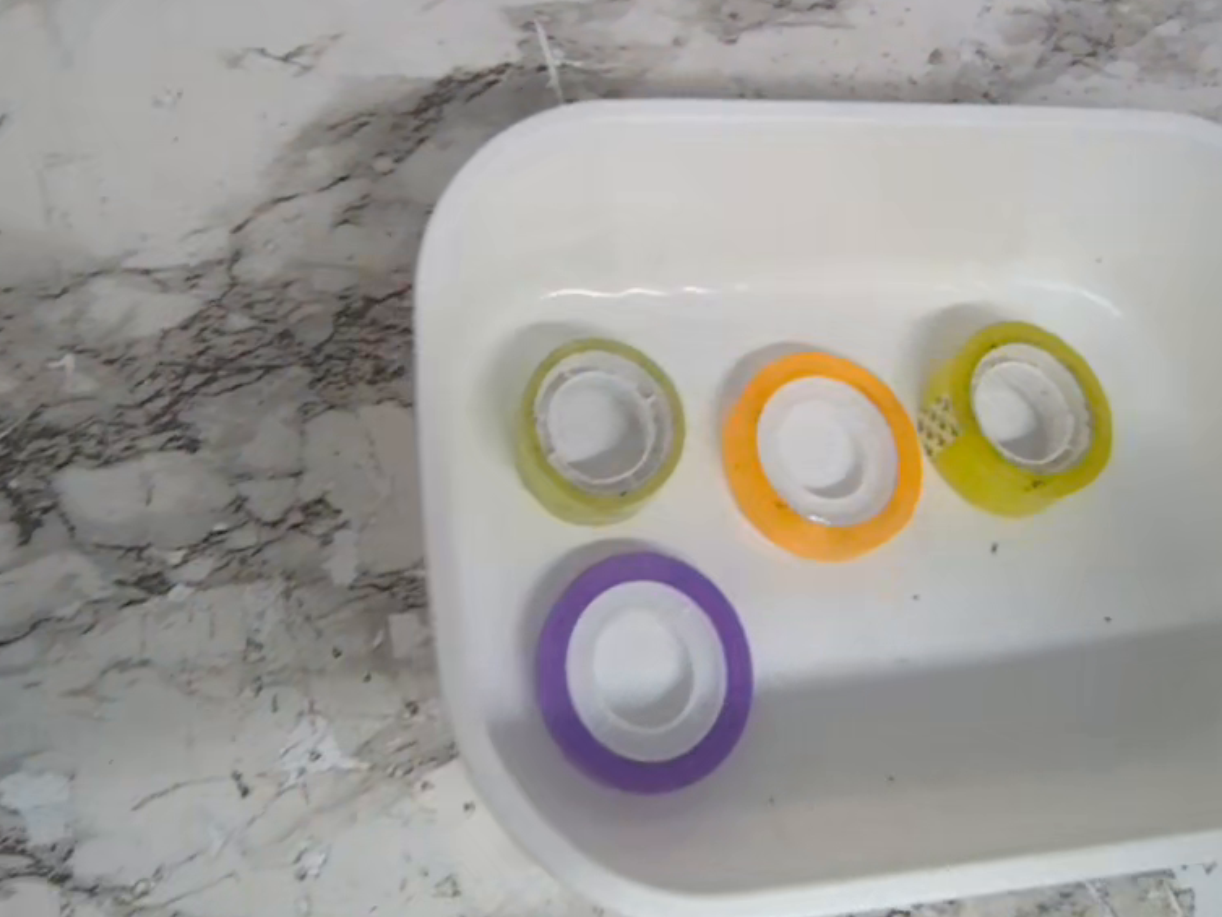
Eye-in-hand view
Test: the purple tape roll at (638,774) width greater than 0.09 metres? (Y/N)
N

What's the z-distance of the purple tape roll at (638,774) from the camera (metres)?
0.255 metres or so.

